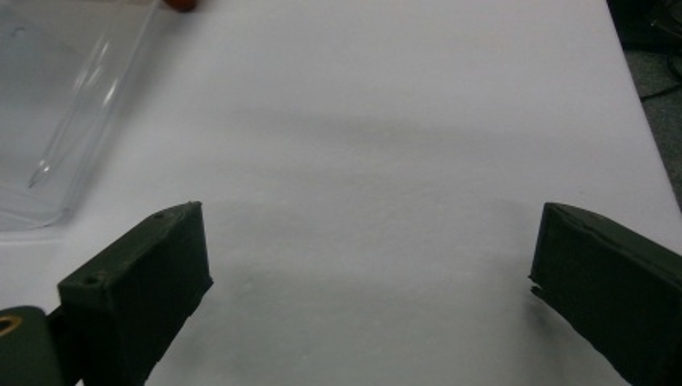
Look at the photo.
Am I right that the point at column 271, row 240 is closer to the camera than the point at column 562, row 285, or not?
No.

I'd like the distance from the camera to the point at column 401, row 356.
98 mm.

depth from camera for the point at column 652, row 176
121 mm.

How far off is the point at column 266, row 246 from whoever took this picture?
116 mm.

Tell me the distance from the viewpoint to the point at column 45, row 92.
157 mm.

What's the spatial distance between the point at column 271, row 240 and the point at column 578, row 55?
152 mm.

